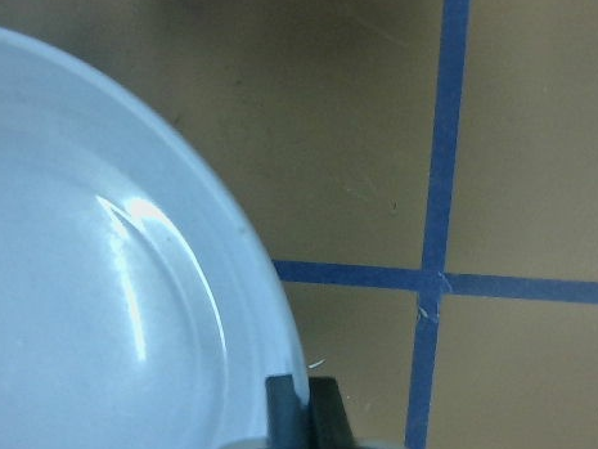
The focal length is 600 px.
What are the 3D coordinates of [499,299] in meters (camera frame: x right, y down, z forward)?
(0.087, 0.032, 0.268)

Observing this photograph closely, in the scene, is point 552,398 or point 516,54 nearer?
point 516,54

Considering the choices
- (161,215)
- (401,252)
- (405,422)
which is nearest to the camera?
(161,215)

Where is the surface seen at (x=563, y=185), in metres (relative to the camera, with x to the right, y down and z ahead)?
(0.108, -0.016, 0.252)

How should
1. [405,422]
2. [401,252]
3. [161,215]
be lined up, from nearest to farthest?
1. [161,215]
2. [401,252]
3. [405,422]

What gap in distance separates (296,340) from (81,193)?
0.073 meters

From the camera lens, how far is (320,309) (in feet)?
0.902

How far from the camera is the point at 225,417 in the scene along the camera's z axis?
0.169 meters

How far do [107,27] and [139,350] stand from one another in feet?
0.480

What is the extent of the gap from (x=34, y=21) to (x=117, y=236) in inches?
5.48

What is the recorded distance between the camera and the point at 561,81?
0.789 ft

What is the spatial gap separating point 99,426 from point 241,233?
3.20 inches

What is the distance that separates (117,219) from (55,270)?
0.082ft

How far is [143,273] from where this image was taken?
0.168m

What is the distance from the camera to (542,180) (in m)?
0.252

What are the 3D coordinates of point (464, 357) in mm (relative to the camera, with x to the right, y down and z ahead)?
(74, 59, 277)

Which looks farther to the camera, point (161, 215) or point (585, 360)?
point (585, 360)

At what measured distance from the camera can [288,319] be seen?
0.144 meters

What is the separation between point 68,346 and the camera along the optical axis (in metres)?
0.175

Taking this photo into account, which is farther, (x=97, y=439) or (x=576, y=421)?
(x=576, y=421)

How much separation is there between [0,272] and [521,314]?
21.0 cm

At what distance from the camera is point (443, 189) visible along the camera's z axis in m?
0.256

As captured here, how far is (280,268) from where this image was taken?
27.2 centimetres
